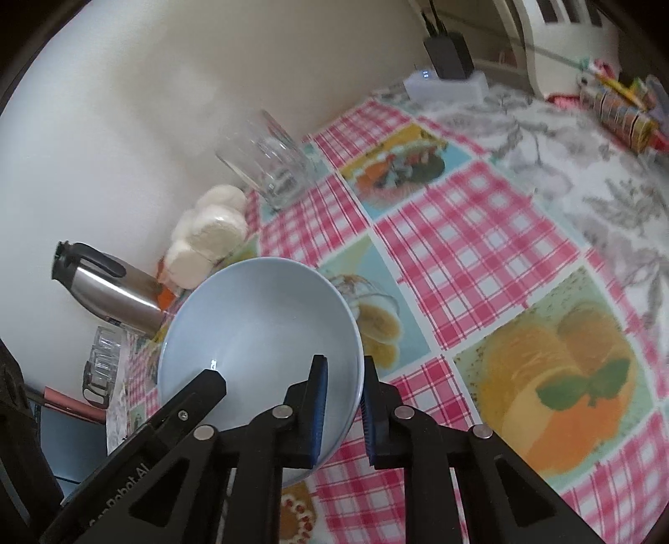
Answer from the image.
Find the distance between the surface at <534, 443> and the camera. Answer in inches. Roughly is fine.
4 in
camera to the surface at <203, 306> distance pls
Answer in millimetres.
150 mm
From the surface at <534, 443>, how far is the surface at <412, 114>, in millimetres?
362 mm
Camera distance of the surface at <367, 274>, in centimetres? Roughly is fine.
20 cm
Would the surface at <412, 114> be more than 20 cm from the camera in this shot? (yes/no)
Yes
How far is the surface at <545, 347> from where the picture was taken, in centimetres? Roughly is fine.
11 cm
